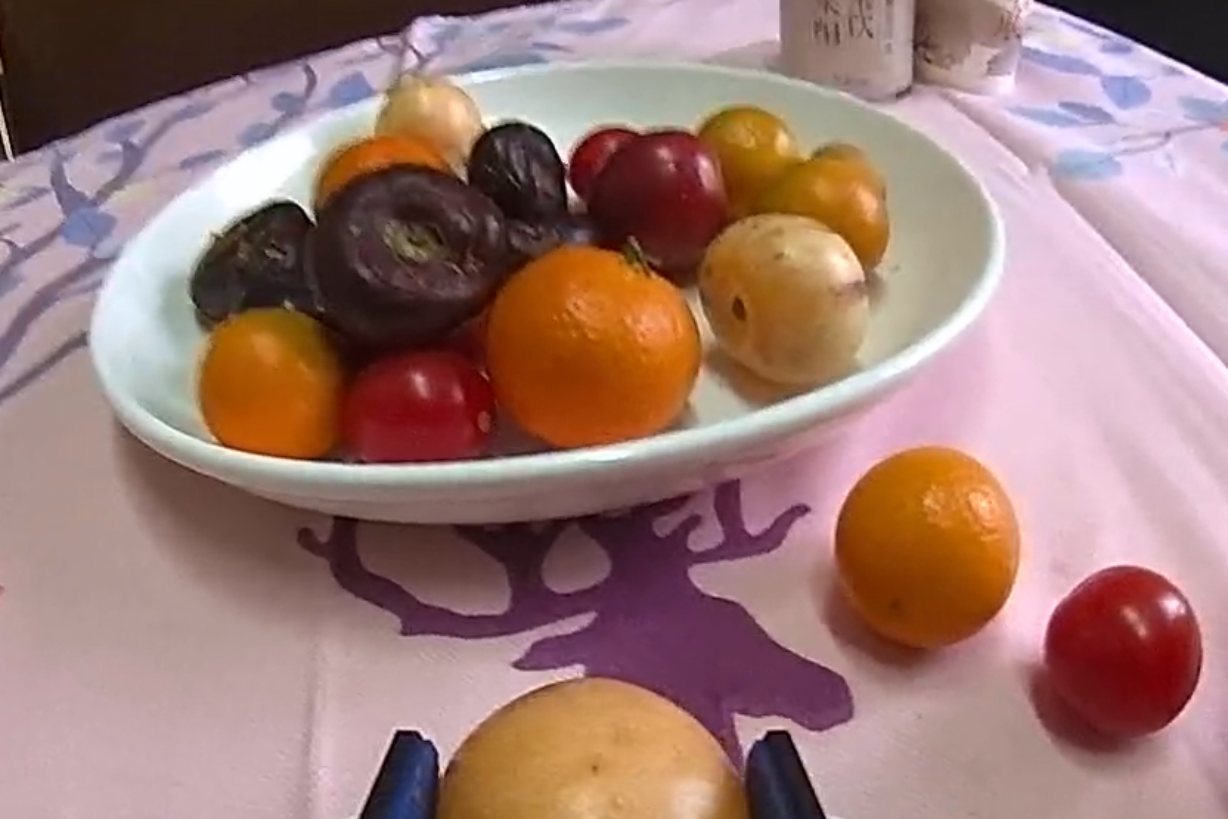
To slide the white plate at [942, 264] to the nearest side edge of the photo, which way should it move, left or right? right
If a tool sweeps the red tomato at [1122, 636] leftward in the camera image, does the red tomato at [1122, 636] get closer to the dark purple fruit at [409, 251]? yes
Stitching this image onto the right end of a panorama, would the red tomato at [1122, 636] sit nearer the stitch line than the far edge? no
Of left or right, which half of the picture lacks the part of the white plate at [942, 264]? left
